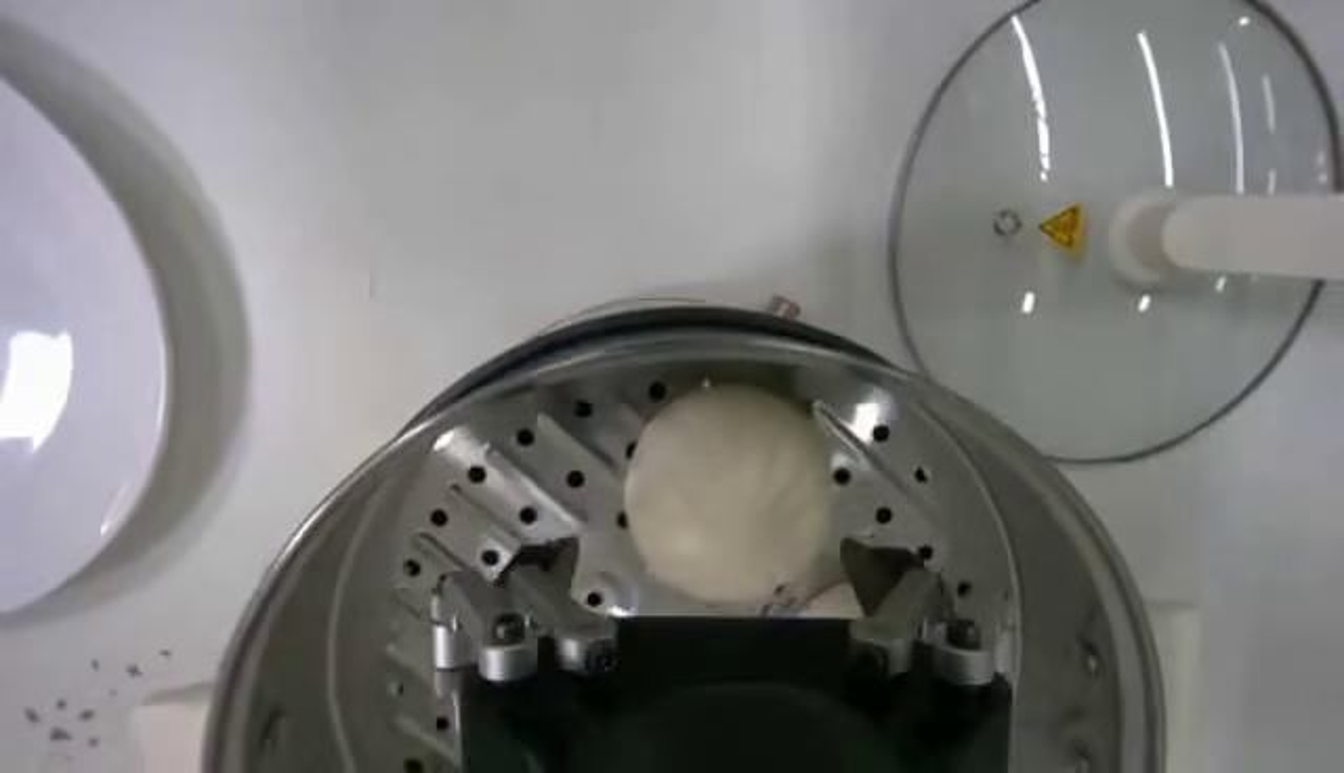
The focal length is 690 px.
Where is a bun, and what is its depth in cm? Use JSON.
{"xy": [729, 503], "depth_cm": 23.2}
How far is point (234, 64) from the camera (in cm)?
35.2
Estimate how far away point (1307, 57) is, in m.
0.407
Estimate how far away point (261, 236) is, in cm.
37.0
